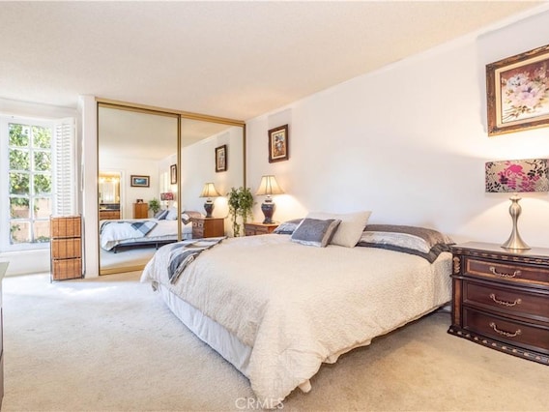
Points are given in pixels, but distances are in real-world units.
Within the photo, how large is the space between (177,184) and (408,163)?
11.0ft

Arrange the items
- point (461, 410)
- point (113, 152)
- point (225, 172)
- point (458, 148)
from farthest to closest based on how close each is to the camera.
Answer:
point (225, 172)
point (113, 152)
point (458, 148)
point (461, 410)

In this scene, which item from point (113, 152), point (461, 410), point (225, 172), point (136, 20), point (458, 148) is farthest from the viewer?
point (225, 172)

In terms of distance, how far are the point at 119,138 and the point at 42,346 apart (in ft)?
10.1

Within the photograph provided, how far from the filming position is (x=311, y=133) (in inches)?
167

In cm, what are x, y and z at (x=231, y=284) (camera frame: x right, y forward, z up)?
(-27, 190, -48)

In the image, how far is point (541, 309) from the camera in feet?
6.68

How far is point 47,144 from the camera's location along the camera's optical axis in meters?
4.65

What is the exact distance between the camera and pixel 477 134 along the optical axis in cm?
270

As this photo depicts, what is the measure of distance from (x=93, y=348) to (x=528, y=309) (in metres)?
3.00

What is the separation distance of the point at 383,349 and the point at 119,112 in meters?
4.41

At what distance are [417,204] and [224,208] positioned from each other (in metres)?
3.18

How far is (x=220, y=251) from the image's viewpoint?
8.36 ft

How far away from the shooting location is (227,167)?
533 centimetres

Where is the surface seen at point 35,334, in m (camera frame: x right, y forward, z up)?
(-1.90, 2.42, -1.02)

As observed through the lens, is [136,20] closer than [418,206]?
Yes

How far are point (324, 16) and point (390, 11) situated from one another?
49 centimetres

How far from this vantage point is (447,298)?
2593 millimetres

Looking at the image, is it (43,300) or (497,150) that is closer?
(497,150)

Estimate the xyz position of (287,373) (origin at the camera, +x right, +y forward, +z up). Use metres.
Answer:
(0.06, 1.49, -0.81)

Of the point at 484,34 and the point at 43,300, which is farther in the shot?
the point at 43,300

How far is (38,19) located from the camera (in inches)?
92.4

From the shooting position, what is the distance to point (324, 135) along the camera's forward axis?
4056 millimetres
